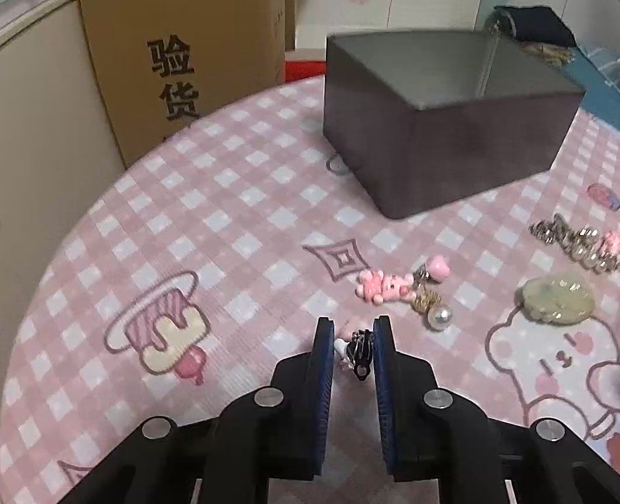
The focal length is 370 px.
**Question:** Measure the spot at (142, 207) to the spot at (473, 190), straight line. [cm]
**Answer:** 19.2 cm

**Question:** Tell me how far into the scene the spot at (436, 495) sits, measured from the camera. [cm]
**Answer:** 10.6 cm

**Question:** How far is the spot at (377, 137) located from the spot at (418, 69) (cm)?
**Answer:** 4.1 cm

